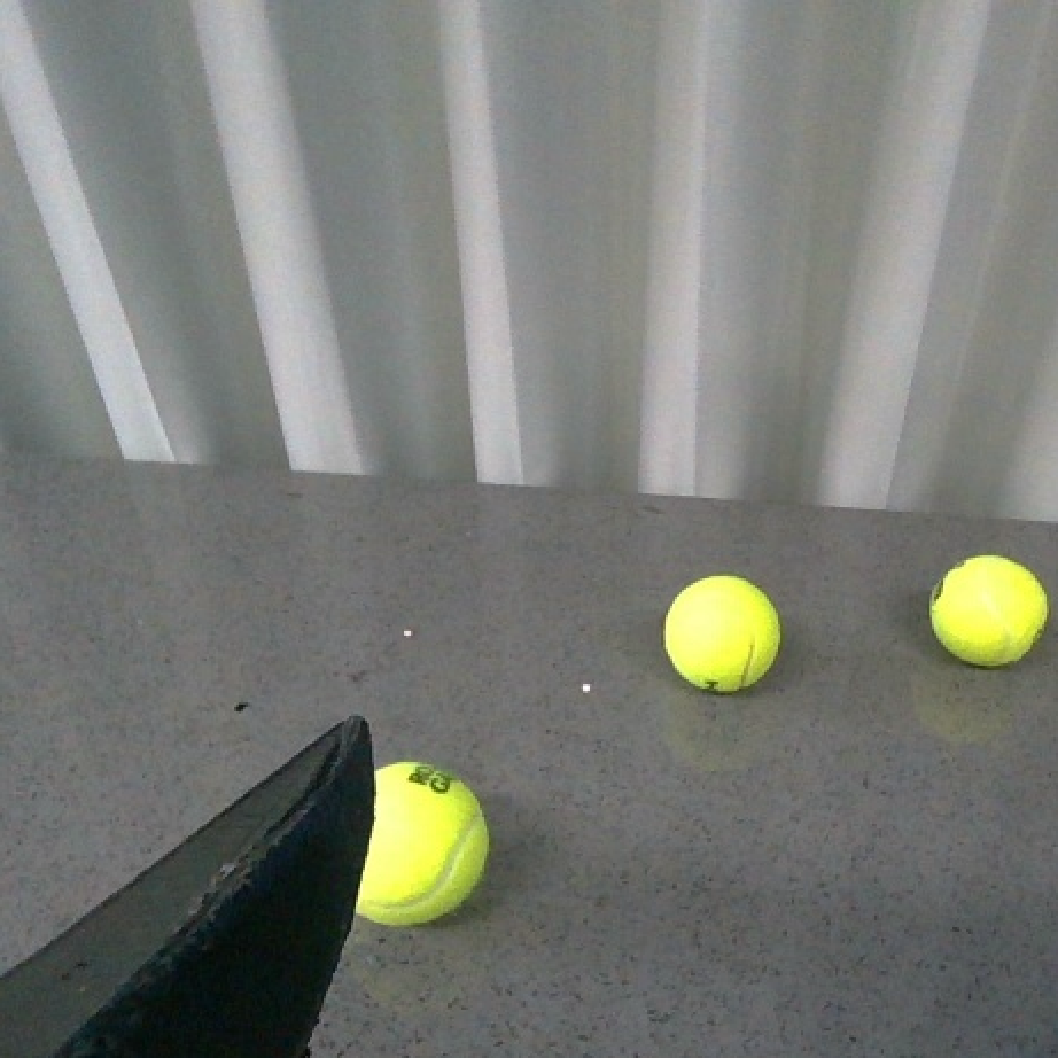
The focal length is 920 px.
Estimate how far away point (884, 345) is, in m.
0.670
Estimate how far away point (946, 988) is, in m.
0.382
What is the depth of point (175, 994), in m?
0.066
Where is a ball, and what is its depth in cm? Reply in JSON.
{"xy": [430, 831], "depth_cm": 36.9}
